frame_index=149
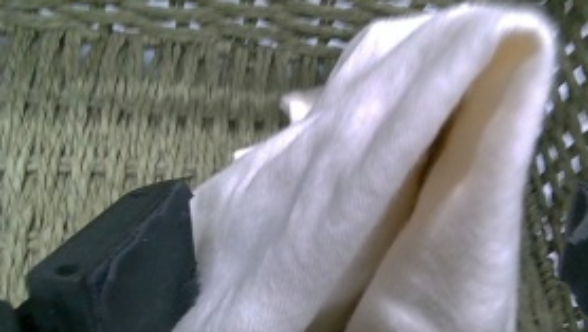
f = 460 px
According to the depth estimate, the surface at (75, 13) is seven inches from the camera.
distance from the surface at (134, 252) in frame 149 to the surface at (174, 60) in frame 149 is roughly five inches
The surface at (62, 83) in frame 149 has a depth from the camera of seven inches.
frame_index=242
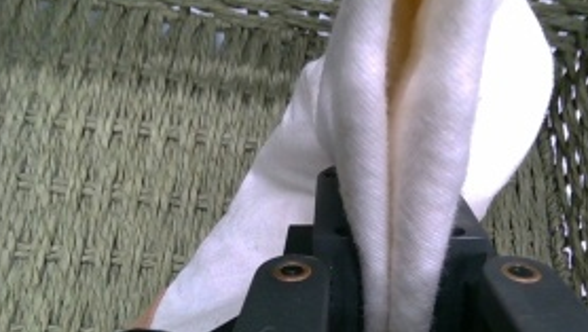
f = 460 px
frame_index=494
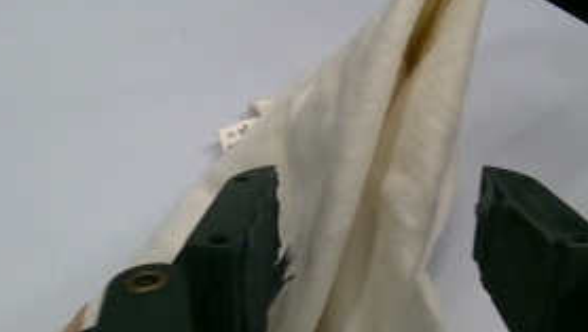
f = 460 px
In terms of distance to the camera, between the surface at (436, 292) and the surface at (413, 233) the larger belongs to the surface at (436, 292).
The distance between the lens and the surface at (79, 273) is six inches.
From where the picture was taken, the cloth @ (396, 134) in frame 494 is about four inches away.
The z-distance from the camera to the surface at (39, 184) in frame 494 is seven inches.
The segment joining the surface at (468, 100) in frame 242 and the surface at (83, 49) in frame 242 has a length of seven inches.
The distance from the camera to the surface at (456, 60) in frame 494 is three inches.
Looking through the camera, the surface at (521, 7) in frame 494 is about sixteen inches away.
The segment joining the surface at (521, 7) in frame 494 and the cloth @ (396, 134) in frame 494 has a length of fifteen inches.
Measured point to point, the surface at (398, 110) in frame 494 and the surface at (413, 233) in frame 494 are one inch apart.
